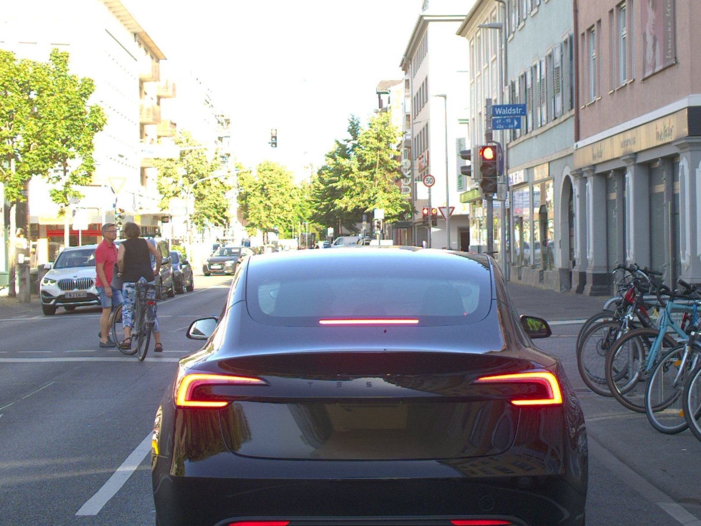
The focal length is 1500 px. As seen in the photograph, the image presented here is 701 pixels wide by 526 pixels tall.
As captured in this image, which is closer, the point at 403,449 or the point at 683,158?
the point at 403,449

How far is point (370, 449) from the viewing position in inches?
224

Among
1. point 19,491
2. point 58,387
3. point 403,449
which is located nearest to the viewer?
point 403,449

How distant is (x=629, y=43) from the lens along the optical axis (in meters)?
34.3

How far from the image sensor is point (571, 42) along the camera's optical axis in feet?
140

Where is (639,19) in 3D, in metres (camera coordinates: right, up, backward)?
(6.55, 5.48, -33.96)

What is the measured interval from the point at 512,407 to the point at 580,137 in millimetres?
36492

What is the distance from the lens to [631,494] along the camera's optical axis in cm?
881

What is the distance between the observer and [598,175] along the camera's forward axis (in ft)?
127

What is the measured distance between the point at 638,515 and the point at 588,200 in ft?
104

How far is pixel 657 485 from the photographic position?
934 cm

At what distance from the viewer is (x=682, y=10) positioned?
28.7 m

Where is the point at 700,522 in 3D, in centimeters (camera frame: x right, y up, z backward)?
(185, -136, -793)

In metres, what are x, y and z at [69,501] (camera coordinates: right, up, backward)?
(-1.64, -1.38, -8.77)

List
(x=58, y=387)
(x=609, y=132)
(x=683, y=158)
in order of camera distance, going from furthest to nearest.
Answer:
(x=609, y=132) > (x=683, y=158) > (x=58, y=387)

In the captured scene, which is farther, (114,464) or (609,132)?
(609,132)

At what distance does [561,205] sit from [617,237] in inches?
461

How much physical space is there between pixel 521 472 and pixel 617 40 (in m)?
30.9

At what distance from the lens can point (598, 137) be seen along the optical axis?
127ft

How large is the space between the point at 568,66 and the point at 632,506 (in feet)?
116

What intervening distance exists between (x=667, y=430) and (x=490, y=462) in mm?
5939

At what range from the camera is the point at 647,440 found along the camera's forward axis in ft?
36.1
